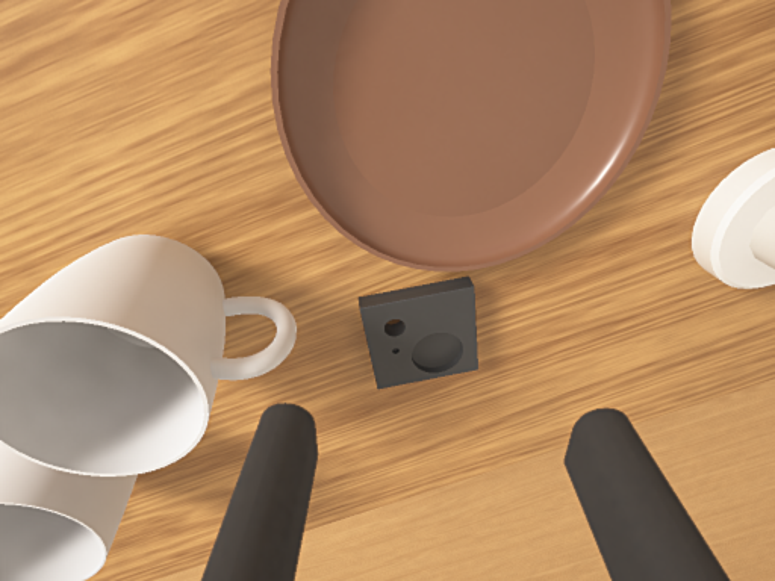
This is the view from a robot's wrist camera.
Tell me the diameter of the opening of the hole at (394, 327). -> about 0.014 meters
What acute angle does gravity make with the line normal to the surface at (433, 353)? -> about 0°
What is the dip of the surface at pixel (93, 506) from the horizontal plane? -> about 90°
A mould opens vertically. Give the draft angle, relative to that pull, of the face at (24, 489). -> about 0°
